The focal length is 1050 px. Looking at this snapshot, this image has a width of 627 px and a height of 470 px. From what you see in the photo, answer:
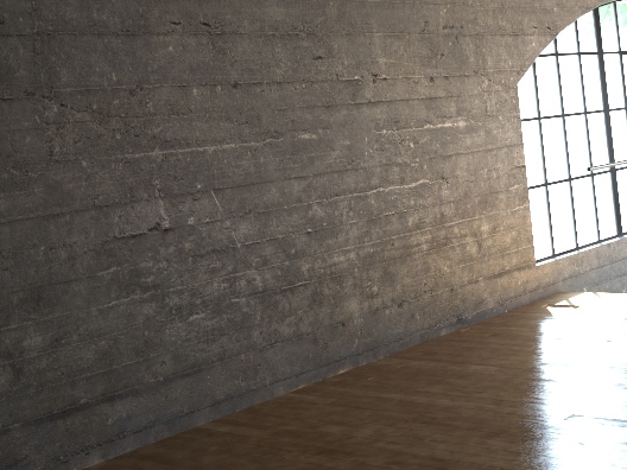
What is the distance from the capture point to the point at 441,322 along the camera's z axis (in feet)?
19.7

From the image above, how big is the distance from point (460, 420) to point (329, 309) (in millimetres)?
1187

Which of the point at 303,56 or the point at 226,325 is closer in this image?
the point at 226,325

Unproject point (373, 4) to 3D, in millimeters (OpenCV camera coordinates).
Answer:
(319, -1247, 5596)

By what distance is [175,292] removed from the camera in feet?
15.3

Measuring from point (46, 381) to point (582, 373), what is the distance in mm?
2305

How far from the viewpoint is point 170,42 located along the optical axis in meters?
4.63

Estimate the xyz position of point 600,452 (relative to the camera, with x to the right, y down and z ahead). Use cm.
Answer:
(101, 76, 376)

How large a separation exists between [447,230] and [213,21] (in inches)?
78.6

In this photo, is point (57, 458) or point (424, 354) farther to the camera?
point (424, 354)

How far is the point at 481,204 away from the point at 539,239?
49.9 feet

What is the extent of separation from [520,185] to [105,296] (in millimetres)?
3106

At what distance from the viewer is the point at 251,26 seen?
195 inches

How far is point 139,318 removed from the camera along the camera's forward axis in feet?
14.9

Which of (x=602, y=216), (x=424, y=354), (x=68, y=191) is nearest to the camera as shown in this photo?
(x=68, y=191)

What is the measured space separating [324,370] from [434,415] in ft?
3.20

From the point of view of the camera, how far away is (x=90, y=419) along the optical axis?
14.4 feet

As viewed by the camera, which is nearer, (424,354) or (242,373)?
(242,373)

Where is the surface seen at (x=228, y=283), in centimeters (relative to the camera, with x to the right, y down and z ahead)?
(-38, 21, 488)

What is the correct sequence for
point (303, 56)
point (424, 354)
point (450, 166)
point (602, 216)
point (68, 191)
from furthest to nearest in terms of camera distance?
point (602, 216) > point (450, 166) > point (424, 354) > point (303, 56) > point (68, 191)

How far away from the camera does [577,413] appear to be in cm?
424

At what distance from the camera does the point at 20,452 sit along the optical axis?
164 inches

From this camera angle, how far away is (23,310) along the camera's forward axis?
164 inches
